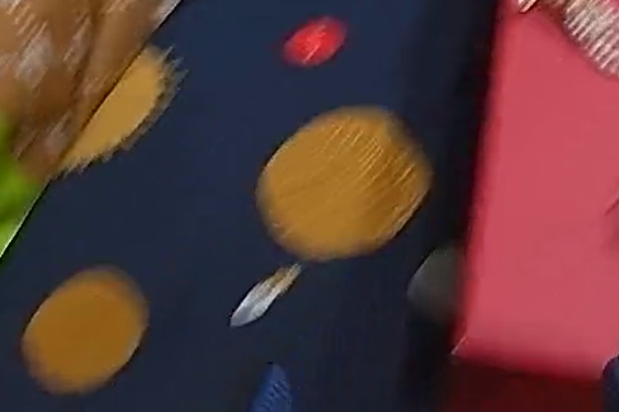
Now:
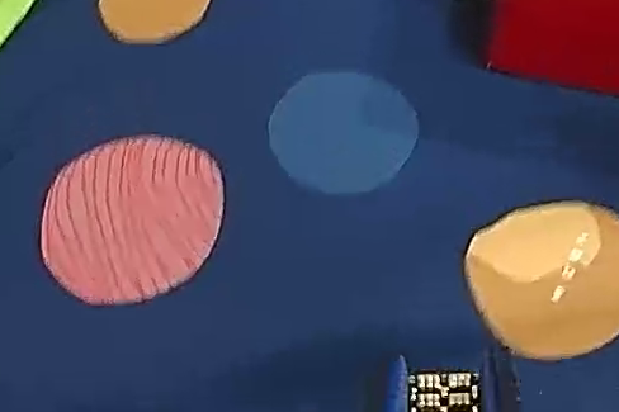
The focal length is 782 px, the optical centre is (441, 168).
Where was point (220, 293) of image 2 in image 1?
out of view
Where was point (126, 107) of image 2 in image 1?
out of view
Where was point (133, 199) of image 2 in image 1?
out of view
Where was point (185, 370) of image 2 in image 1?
out of view
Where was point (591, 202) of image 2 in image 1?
out of view
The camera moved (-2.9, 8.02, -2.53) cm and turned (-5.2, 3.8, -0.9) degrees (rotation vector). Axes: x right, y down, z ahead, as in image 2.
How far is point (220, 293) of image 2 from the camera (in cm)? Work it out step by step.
Match in image 1: out of view, so can't triangulate
Depth by eye ≈ 18.1 cm
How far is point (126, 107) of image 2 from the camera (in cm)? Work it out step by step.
Match in image 1: out of view, so can't triangulate
Depth by eye ≈ 20.6 cm
